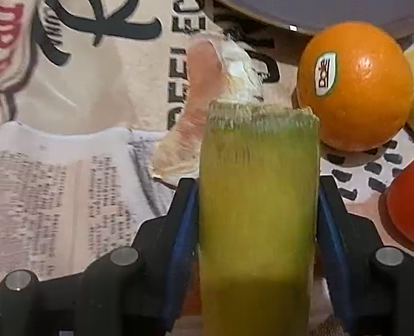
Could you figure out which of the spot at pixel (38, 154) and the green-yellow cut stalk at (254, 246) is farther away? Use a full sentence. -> Depth comparison of the spot at pixel (38, 154) and the green-yellow cut stalk at (254, 246): the farther is the spot at pixel (38, 154).
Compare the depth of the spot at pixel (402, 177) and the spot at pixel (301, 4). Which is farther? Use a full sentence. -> Measured from the camera, the farther of the spot at pixel (402, 177) and the spot at pixel (301, 4) is the spot at pixel (301, 4).
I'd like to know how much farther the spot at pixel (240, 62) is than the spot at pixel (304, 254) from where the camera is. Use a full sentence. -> Measured from the camera, the spot at pixel (240, 62) sits behind the spot at pixel (304, 254) by 0.095 meters.
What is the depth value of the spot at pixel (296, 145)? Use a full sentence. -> Looking through the camera, the spot at pixel (296, 145) is about 0.097 meters away.
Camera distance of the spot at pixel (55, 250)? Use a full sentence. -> The spot at pixel (55, 250) has a depth from the camera of 0.161 meters.
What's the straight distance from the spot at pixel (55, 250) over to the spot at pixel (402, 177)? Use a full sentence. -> The 3D distance between the spot at pixel (55, 250) and the spot at pixel (402, 177) comes to 0.164 meters.
